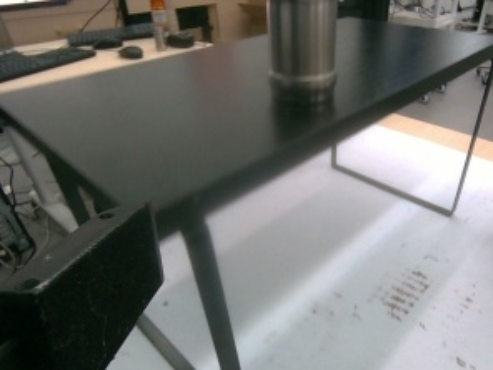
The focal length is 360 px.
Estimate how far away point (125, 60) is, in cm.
123.5
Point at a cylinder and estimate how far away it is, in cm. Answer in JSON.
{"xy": [300, 19], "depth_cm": 18.8}
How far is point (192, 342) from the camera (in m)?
0.328
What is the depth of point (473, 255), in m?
0.418
